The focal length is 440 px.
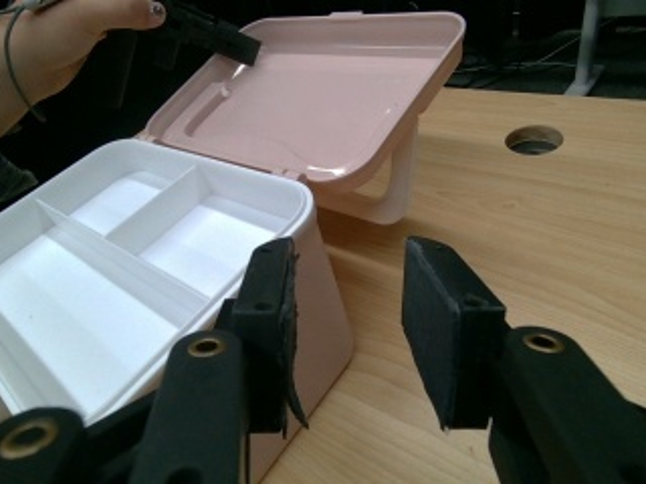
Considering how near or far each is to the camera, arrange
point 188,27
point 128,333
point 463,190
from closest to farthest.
point 128,333
point 188,27
point 463,190

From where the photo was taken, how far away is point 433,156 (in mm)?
439

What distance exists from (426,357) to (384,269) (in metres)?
0.26

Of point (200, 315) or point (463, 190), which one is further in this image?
point (463, 190)

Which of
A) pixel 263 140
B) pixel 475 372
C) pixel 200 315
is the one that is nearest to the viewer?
pixel 475 372

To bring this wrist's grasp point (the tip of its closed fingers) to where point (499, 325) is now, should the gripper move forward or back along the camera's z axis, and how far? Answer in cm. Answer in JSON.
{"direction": "back", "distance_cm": 4.0}

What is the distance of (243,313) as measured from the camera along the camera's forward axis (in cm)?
7.2

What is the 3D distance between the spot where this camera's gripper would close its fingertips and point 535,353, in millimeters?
54

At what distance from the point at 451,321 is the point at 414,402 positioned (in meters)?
0.21

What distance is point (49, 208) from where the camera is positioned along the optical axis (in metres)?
0.29

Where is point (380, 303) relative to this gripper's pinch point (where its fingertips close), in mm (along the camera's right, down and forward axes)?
(36, 39, 212)

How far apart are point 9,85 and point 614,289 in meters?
0.45

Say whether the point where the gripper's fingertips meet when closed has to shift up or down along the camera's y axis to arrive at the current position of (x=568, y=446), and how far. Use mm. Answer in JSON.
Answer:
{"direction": "down", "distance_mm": 17}

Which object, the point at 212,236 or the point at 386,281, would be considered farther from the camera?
the point at 386,281

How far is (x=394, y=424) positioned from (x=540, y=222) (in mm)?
194

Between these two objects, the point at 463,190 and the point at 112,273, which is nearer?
the point at 112,273

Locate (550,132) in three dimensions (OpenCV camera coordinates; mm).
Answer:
(219, -106, 426)

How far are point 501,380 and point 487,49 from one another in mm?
2035

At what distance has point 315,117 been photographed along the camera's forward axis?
1.042ft

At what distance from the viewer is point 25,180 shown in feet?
1.22

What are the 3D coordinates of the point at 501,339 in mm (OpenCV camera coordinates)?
(29, 16, 73)

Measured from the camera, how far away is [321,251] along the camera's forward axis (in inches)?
9.06

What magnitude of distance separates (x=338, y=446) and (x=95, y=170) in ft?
0.86

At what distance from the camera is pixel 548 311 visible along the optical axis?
0.29m

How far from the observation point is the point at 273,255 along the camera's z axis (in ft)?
0.31

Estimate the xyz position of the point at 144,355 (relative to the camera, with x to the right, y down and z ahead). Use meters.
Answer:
(-0.085, 0.054, 0.207)

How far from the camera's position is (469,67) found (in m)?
1.89
